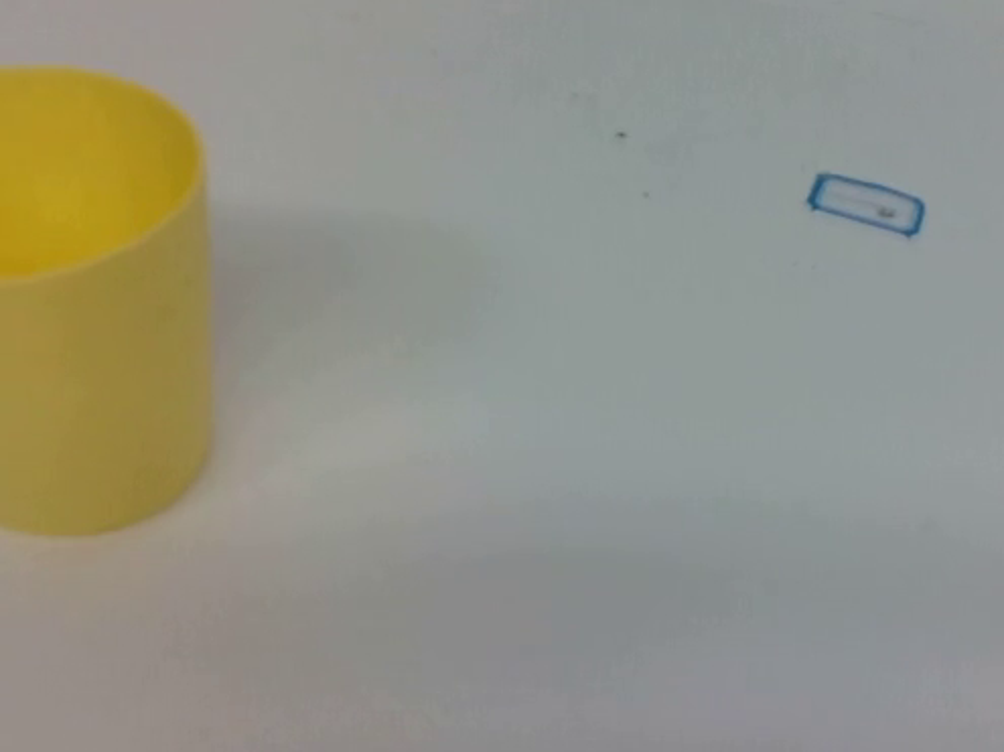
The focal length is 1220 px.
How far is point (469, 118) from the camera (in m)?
0.43
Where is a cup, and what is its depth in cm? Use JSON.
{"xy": [90, 307], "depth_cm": 23.8}
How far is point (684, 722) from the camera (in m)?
0.27
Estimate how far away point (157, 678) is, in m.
0.27
